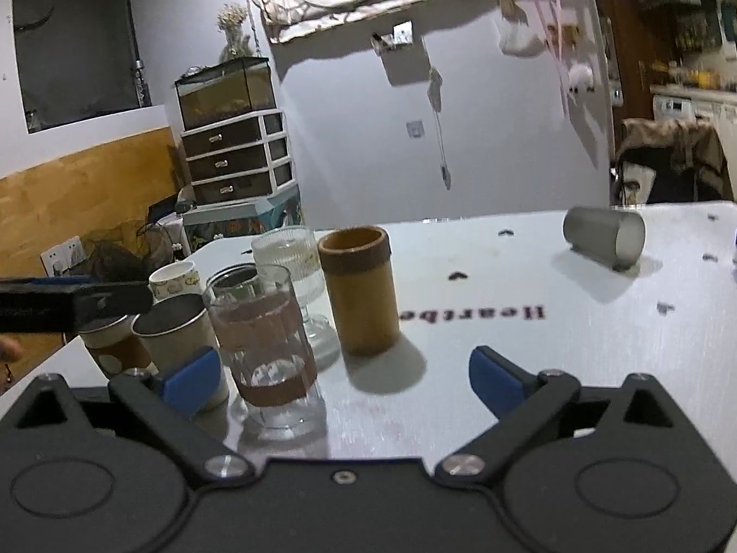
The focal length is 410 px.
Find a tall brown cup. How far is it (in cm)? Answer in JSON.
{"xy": [355, 256], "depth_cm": 37.7}
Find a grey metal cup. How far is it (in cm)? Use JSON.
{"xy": [611, 237], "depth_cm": 43.4}
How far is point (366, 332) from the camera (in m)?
0.408
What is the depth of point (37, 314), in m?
0.142
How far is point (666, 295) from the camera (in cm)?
36.7
